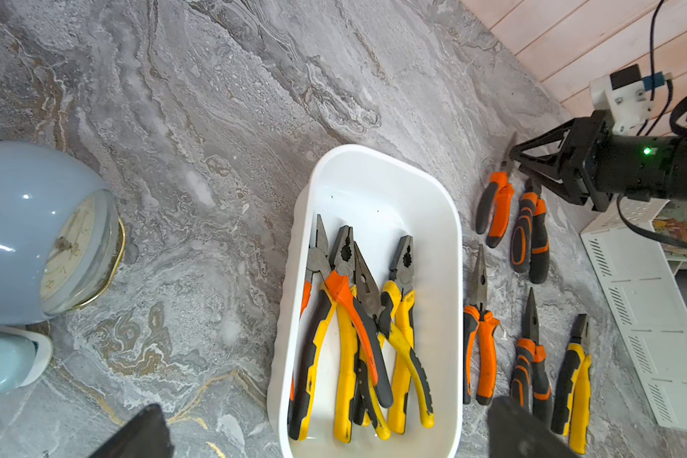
What's the approach-axis offset to the pale blue clock at pixel (4,230) from the fingertips?
=> 0.063 m.
Horizontal alignment with the white storage box at pixel (374,154) requires moving which way, left or right?
=> Confirmed: right.
Which direction along the image's vertical axis must the gripper shift to point at the pale blue clock at pixel (4,230)?
=> I'd say up.
